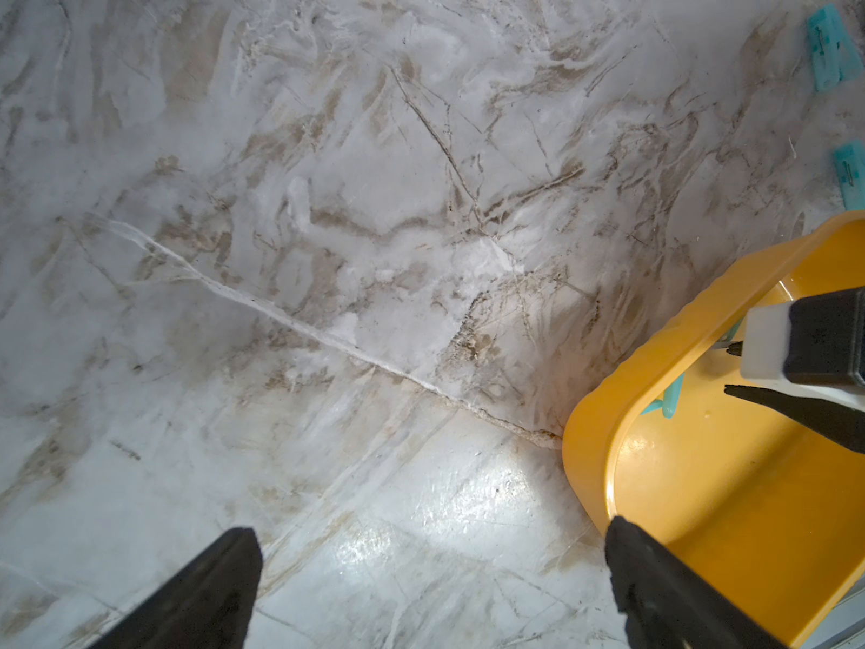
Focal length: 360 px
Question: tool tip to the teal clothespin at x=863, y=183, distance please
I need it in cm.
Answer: 41.6cm

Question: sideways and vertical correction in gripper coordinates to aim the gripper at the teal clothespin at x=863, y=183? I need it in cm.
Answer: 33.4cm to the right, 6.0cm up

